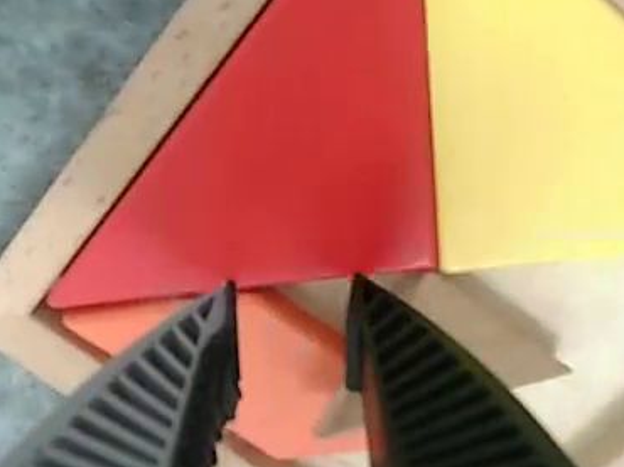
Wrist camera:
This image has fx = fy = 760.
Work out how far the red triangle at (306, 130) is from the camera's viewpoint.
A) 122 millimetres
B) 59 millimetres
A) 122 millimetres
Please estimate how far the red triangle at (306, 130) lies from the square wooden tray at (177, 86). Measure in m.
0.021 metres
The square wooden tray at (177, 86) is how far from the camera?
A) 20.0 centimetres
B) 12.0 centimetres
B) 12.0 centimetres
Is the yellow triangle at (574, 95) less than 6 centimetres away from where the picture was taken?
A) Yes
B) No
B) No
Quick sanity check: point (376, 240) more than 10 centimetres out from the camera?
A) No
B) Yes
B) Yes
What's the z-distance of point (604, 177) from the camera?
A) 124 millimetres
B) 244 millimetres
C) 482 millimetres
A) 124 millimetres
